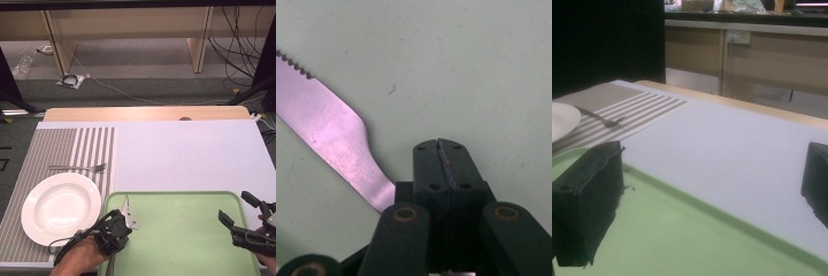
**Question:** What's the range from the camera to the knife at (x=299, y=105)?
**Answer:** 11.7 centimeters

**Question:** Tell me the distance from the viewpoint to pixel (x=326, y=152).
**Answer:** 11.4 centimeters

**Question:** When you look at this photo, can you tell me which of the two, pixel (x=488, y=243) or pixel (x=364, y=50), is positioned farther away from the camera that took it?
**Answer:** pixel (x=364, y=50)

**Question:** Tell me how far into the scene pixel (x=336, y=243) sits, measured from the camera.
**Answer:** 11.1 centimeters

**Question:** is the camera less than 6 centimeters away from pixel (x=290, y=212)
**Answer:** no

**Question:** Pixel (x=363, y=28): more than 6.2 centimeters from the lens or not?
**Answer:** yes

